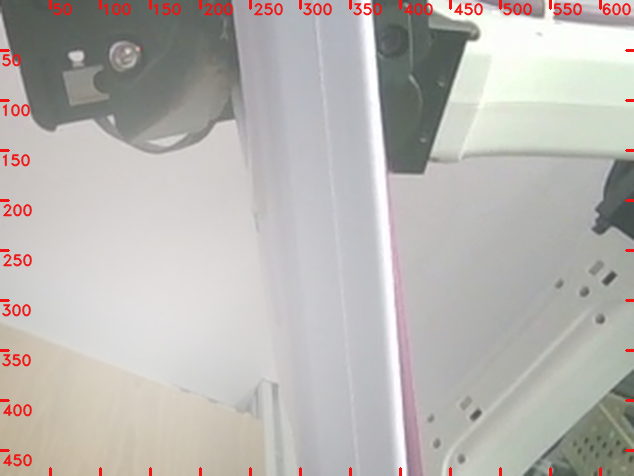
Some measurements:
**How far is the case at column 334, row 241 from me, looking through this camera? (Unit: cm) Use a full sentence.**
The estimated depth of the case at column 334, row 241 from the camera is 8.0 cm.

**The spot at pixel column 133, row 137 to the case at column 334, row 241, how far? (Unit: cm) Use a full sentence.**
From the spot at pixel column 133, row 137 to the case at column 334, row 241 it is 10.4 cm.

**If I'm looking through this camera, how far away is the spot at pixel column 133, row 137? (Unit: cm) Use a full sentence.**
Relative to the camera, the spot at pixel column 133, row 137 sits at a depth of 17.2 cm.

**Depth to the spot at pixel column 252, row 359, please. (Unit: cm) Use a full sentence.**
The spot at pixel column 252, row 359 lies at roughly 80.5 cm from the camera.

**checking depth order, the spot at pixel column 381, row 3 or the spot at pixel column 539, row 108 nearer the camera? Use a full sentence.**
Comparing the spot at pixel column 381, row 3 and the spot at pixel column 539, row 108, the smaller distance from the camera belongs to the spot at pixel column 381, row 3.

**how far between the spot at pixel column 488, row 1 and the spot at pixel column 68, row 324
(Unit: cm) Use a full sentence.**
From the spot at pixel column 488, row 1 to the spot at pixel column 68, row 324 it is 55.0 cm.

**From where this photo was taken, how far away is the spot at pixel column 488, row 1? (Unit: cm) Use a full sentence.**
From where the picture was taken, the spot at pixel column 488, row 1 is about 35.2 cm away.

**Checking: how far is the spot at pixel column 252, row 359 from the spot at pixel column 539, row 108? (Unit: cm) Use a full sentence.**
The 3D distance between the spot at pixel column 252, row 359 and the spot at pixel column 539, row 108 comes to 51.9 cm.

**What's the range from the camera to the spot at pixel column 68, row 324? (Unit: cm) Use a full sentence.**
From the lens, the spot at pixel column 68, row 324 is about 76.4 cm away.

